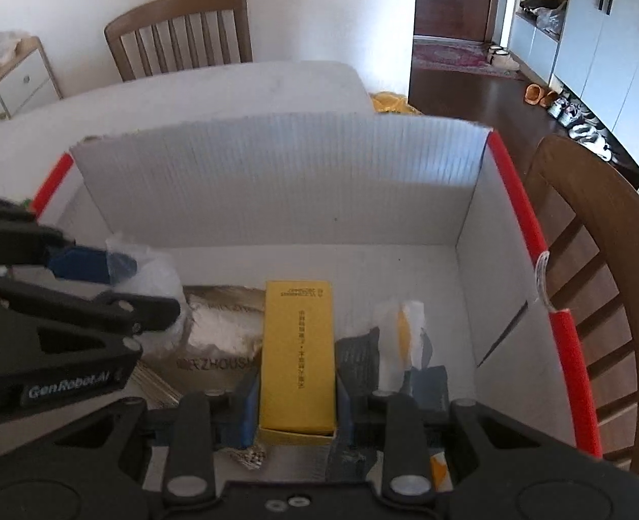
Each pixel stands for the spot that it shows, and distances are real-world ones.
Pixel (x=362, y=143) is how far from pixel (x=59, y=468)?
8.4 inches
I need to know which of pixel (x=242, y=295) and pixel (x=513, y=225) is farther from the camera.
pixel (x=242, y=295)
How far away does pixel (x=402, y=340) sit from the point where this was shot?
6.3 inches
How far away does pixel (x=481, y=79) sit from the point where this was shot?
83.6 inches
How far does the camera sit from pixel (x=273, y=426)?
4.8 inches
